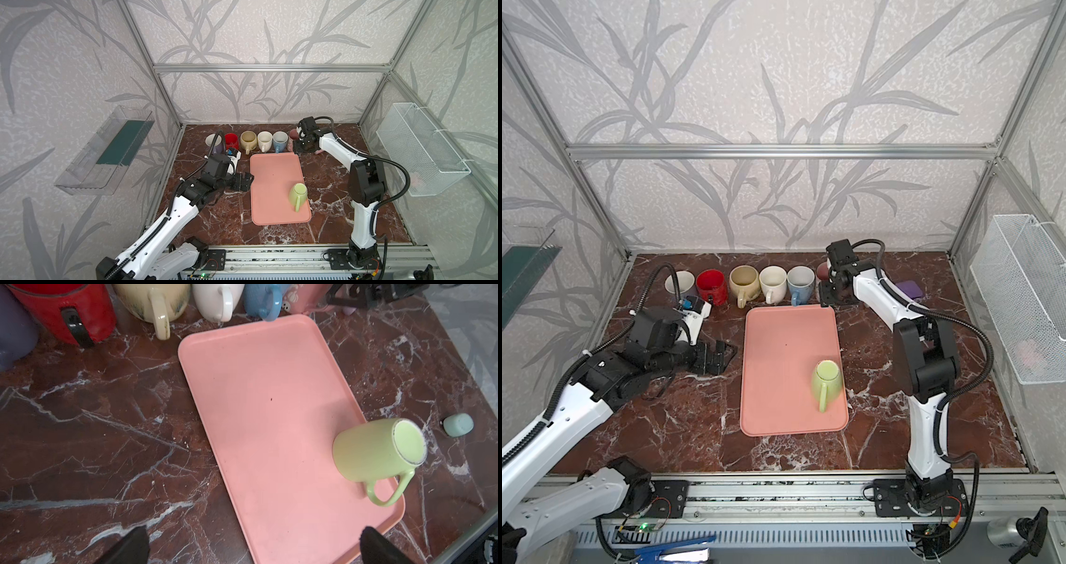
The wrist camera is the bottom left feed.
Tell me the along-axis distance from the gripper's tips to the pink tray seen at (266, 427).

9.1 inches.

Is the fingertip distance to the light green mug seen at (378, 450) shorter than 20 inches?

Yes.

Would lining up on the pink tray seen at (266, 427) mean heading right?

Yes.

